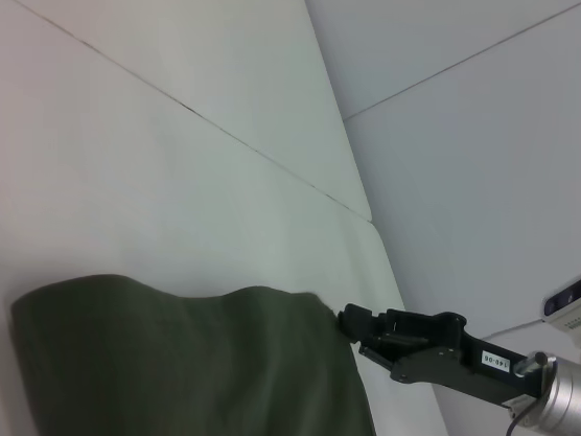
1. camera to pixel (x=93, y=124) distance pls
~37.8 centimeters
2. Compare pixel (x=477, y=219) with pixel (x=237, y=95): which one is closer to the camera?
Pixel (x=237, y=95)
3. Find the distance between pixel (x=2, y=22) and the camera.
~34.2 centimeters
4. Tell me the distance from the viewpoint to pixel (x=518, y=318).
~82.7 centimeters
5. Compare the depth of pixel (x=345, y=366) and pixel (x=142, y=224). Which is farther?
Pixel (x=345, y=366)
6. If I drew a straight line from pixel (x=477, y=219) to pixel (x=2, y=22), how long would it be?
~67.5 centimeters
